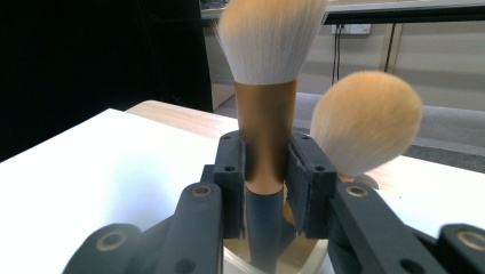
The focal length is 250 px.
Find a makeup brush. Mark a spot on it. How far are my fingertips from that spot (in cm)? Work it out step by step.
Where the fingertips would meet: at (261, 151), depth ≈ 11.2 cm
Makeup brush: at (366, 119), depth ≈ 11.0 cm
Forward = object depth - fingertip depth = 11.0 - 11.2 = -0.2 cm
Right of the fingertips ≈ 4.6 cm
Down from the fingertips ≈ -1.4 cm
Straight-line distance = sqrt(forward^2 + right^2 + down^2) = sqrt((-0.2)^2 + 4.6^2 + (-1.4)^2) = 4.8 cm
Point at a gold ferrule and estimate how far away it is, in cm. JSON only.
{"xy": [264, 99], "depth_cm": 7.8}
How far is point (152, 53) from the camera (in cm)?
143.7
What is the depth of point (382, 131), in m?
0.109
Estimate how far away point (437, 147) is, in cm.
133.3
